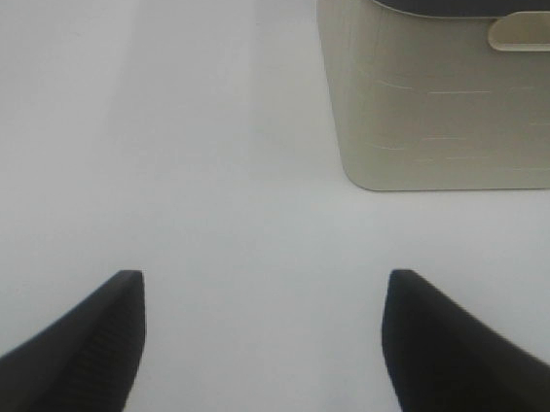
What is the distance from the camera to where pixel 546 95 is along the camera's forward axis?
0.35 metres

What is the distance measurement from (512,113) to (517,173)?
0.264 ft

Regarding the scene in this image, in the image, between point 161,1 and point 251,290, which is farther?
point 161,1

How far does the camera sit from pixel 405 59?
1.077 ft

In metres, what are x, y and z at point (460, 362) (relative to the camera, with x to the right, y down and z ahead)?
(0.031, 0.026, 0.084)

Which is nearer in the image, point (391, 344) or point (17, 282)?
point (391, 344)

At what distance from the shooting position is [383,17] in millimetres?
312

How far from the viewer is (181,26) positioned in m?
0.60

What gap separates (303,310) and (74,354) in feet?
1.01

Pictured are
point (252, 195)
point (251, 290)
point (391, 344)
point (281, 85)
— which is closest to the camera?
point (391, 344)

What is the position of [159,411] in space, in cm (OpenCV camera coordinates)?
(-7.7, 13.7, 33.3)

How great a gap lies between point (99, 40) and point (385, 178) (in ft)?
1.27

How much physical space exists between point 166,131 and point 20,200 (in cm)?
14.8

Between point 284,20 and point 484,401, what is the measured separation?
0.60 meters

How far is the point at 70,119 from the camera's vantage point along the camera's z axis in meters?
0.50

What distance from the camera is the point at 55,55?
22.09 inches

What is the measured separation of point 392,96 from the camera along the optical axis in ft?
1.17

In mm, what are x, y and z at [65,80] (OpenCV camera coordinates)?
(-233, -141, 535)

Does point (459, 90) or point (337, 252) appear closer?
point (459, 90)

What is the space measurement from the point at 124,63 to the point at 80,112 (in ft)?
0.29

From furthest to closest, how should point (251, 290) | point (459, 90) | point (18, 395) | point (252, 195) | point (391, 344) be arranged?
point (252, 195), point (251, 290), point (459, 90), point (391, 344), point (18, 395)

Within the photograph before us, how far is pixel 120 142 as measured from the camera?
48.0 centimetres

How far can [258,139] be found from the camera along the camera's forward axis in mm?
488
